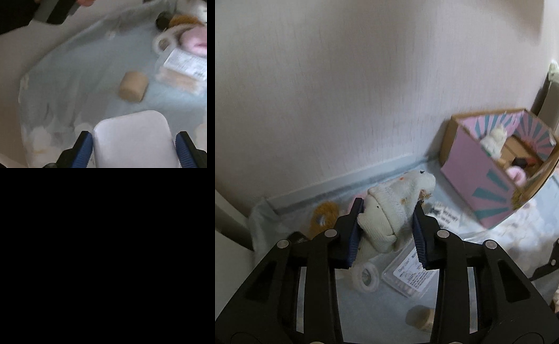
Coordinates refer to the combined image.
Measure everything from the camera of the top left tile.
What's the depth to the tan cylinder located at 133,86?
[A] 5.3 centimeters
[B] 12.3 centimeters
[C] 8.1 centimeters
[D] 18.8 centimeters

[D] 18.8 centimeters

Tell me if the spot at pixel 181,147 is nearer to the camera than 20 centimeters.
[A] Yes
[B] No

[A] Yes

Does the white rounded-square case located at 134,152 appear deeper in the image than the floral cloth located at 57,102?
[A] No
[B] Yes

[A] No

